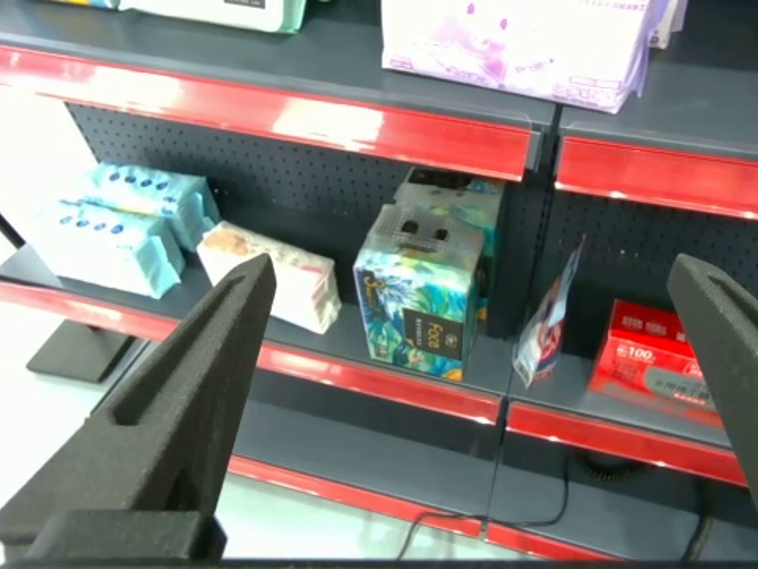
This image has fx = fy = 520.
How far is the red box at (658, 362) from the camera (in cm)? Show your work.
Physical span: about 10.4 cm
Edge pixels: (653, 394), (668, 312)
Span in the image = sqrt((668 - 653)^2 + (394 - 312)^2) = 83 px
Depth = focal length * physical span / span in the image = 520 * 10.4 / 83 = 65.2 cm
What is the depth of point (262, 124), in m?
0.432
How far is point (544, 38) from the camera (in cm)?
37.3
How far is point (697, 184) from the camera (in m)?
0.368
